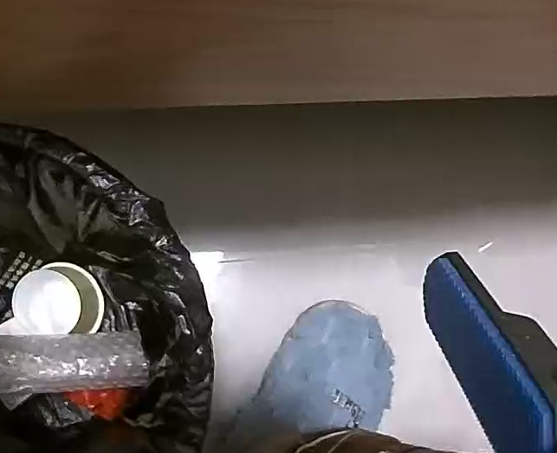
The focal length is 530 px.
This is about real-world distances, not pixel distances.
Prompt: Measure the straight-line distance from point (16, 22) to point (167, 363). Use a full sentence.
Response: The segment joining point (16, 22) and point (167, 363) has a length of 0.198 meters.

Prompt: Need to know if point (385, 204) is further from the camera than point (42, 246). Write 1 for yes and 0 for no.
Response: 1

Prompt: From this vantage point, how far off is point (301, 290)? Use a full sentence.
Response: From the viewpoint of this photo, point (301, 290) is 0.541 meters away.

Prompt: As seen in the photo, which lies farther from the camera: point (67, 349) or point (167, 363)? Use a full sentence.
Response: For point (67, 349) versus point (167, 363), the deeper object is point (67, 349).

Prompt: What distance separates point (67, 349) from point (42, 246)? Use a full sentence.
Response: The Euclidean distance from point (67, 349) to point (42, 246) measures 0.109 meters.

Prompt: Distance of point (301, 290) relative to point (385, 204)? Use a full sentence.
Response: A string stretched from point (385, 204) to point (301, 290) would measure 0.129 meters.

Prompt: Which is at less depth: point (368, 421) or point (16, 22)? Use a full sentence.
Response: Of point (368, 421) and point (16, 22), the one in front from the camera's view is point (16, 22).

